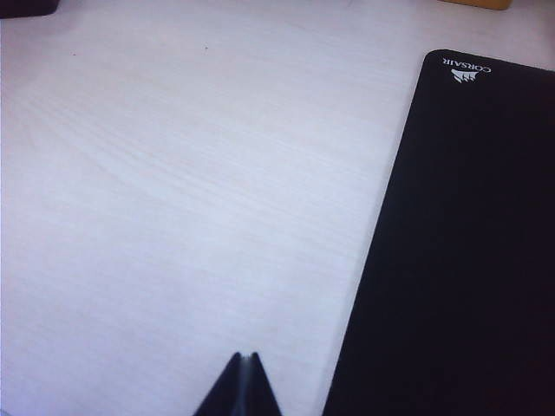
The segment joining the surface at (532, 266) and the surface at (225, 289) has a length of 126 millimetres.
Taking the surface at (145, 366) as the reference, the surface at (219, 139) is farther away by 80 millimetres.
From the surface at (471, 328) to the surface at (445, 238) it is 39 millimetres.
The distance between the lens and the surface at (445, 238) is 170 millimetres.
The surface at (502, 341) lies at a distance from the surface at (219, 139) of about 165 millimetres.
From the viewpoint of this photo, the surface at (225, 289) is 162 millimetres away.
